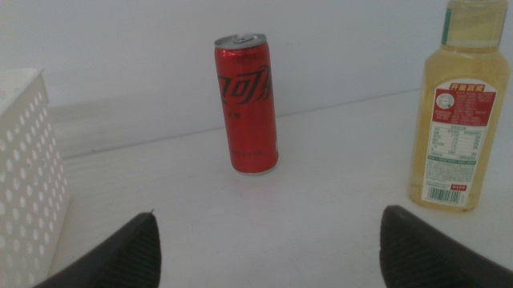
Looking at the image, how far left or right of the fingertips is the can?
13 millimetres to the left
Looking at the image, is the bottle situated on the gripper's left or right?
Right
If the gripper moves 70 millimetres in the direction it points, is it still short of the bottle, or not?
Yes
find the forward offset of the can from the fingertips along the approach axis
252 millimetres
